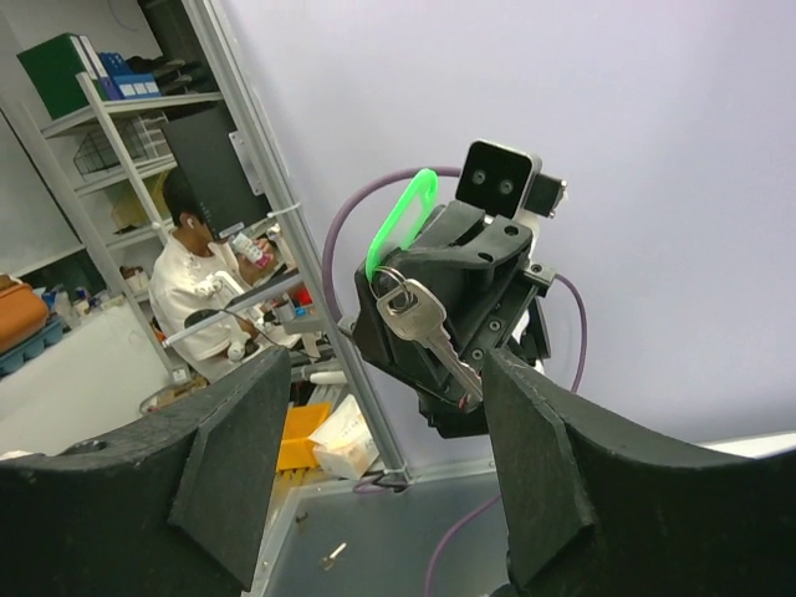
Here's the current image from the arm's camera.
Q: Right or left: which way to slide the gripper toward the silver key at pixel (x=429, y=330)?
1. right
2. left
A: 1. right
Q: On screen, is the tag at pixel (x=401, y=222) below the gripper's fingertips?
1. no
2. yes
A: 1. no
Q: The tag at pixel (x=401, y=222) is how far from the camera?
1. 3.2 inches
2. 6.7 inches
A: 2. 6.7 inches
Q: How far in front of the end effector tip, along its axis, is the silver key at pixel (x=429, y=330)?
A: 1.0 inches
